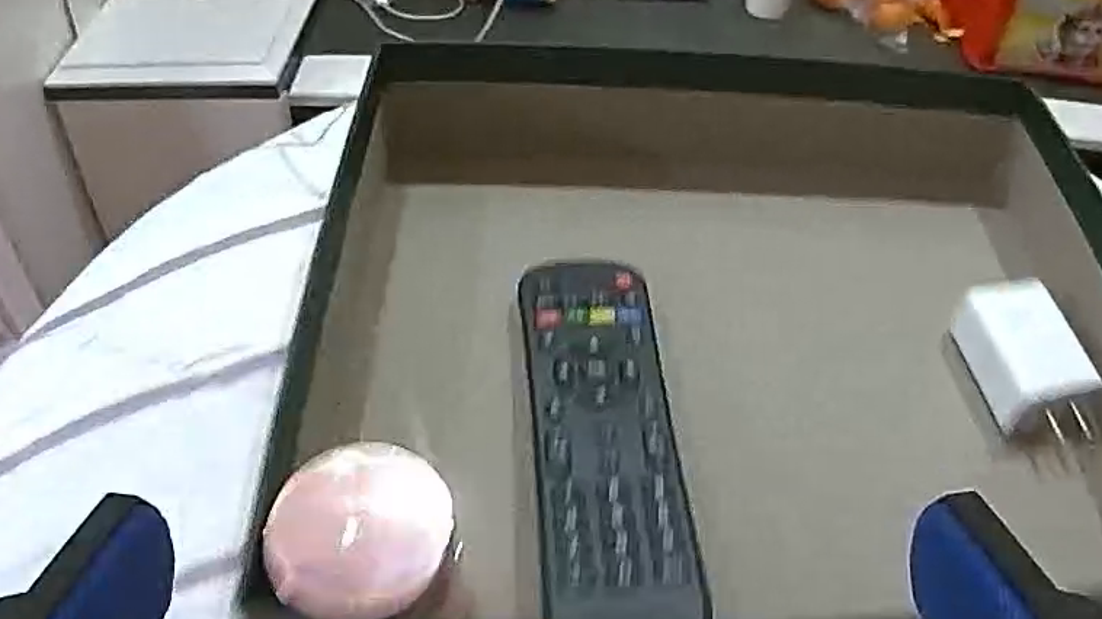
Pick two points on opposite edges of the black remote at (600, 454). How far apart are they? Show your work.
Actual size ≈ 4.3 cm
Edges: (531, 460), (678, 448)
Size in the image = √((678 − 531)² + (460 − 448)²) = 147 px
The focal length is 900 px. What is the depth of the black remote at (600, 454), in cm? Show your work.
Depth = focal length × actual size ÷ size in the image = 900 × 4.3 ÷ 147 = 26.3 cm
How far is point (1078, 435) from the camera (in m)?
0.27
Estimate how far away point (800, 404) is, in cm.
28.7
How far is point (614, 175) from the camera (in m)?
0.36
